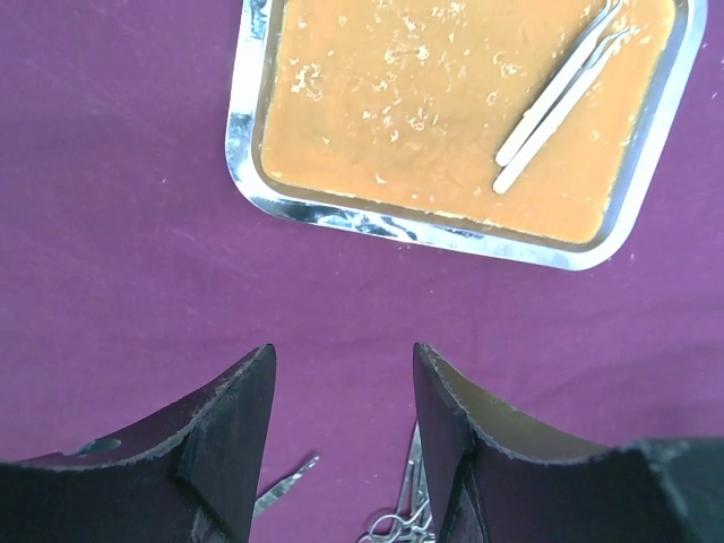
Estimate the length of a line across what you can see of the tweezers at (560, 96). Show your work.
Real span ≈ 2.1 cm
Opposite edges: (546, 86), (573, 106)
Span in the image = sqrt((573 - 546)^2 + (106 - 86)^2) = 34 px
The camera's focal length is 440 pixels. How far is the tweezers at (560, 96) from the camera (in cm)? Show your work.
Distance from the camera = focal length * real span / span in the image = 440 * 2.1 / 34 = 27.2 cm
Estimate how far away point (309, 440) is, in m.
0.304
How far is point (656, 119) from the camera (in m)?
0.274
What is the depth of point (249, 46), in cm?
21.6
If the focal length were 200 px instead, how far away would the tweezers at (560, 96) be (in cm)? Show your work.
Distance from the camera = focal length * real span / span in the image = 200 * 2.1 / 34 = 12.4 cm
